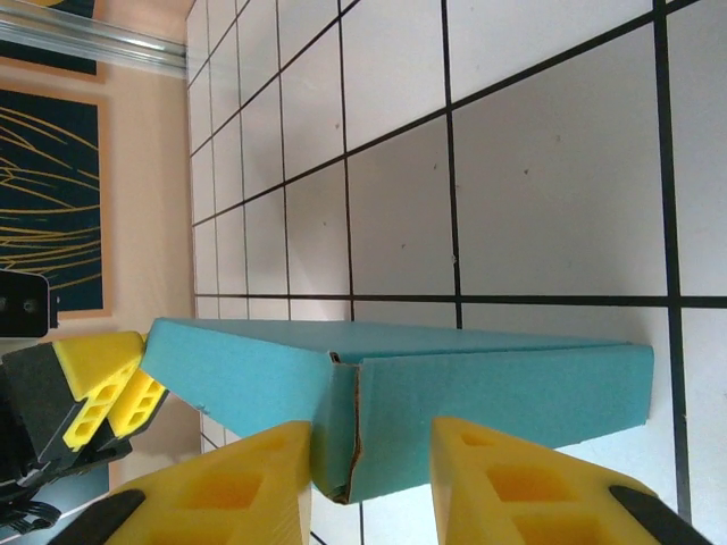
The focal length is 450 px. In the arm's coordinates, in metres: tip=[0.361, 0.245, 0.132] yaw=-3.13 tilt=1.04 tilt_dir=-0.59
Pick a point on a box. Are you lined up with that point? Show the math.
Box: at (490, 396)
Where the gripper would land if it went straight down: (375, 442)
Offset right in the picture ≈ 0.001 m
Offset up in the picture ≈ 0.004 m
Picture right, in the arm's axes = (cos(yaw), sin(yaw)) = (cos(-3.13), sin(-3.13)) = (-1.000, -0.012)
Picture up, in the arm's axes = (-sin(yaw), cos(yaw)) = (0.012, -1.000)
Move = offset right × picture right + offset up × picture up = 0.001 × (-1.000, -0.012) + 0.004 × (0.012, -1.000) = (-0.001, -0.004) m
New position = tip + move = (0.361, 0.245) + (-0.001, -0.004) = (0.360, 0.241) m
Distance to move = √((-0.001)² + (-0.004)²) = 0.004 m
Lined up (within 0.02 m)? 0.004 < 0.02, so yes
